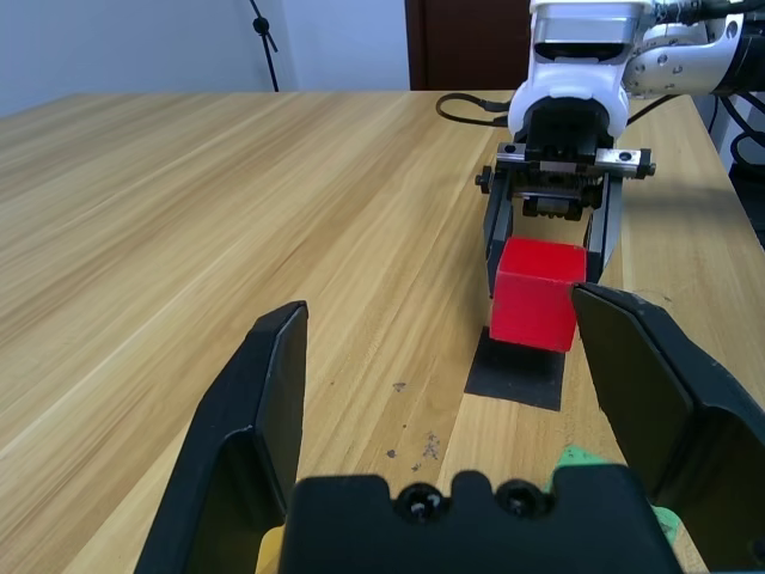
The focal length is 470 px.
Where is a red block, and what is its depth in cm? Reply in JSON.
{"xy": [532, 310], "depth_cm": 23.4}
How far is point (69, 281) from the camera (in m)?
0.383
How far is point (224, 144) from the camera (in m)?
0.621
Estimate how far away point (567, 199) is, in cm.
28.9
